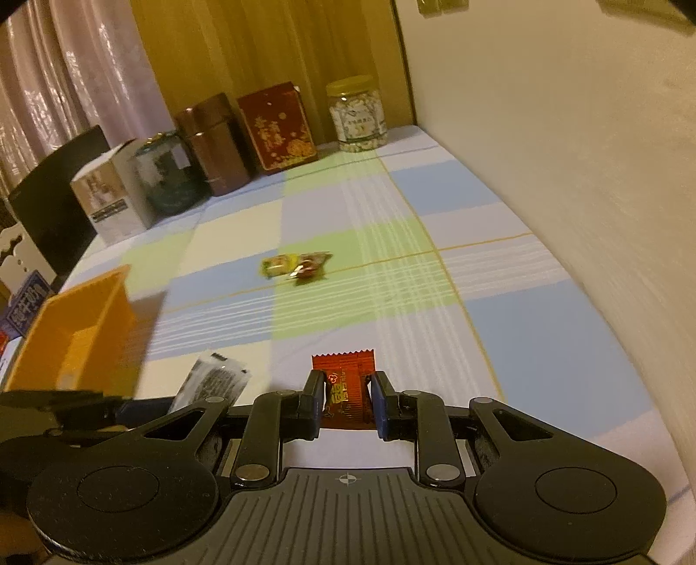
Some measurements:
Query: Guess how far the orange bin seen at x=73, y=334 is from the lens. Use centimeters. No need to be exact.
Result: Around 39 cm.
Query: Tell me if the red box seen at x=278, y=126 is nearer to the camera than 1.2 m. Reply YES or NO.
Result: YES
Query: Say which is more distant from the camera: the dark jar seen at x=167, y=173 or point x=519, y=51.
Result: The dark jar seen at x=167, y=173 is further away.
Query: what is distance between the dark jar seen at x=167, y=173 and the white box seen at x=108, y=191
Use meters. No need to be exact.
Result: Best guess: 0.14 m.
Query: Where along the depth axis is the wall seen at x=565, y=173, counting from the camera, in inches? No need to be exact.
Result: 9 in, roughly.
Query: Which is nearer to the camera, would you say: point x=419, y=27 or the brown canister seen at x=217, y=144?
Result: That would be point x=419, y=27.
